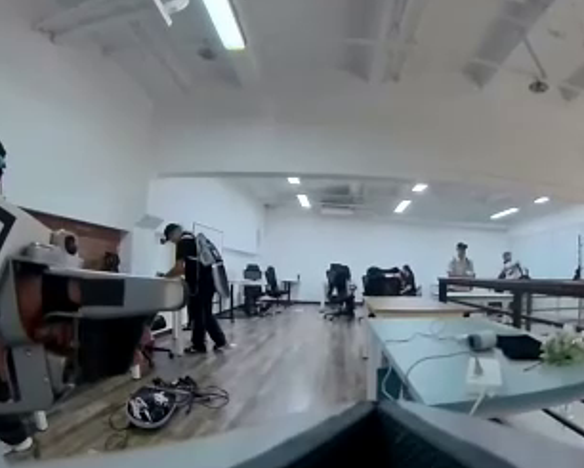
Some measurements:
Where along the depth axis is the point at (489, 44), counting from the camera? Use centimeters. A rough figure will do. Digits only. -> 242
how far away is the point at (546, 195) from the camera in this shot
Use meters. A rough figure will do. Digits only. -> 2.87
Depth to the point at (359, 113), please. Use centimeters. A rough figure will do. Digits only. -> 322
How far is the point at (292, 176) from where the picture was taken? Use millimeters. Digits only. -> 3419
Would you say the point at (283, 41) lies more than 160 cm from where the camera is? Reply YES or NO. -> YES
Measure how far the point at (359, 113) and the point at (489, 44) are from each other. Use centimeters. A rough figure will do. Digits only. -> 172
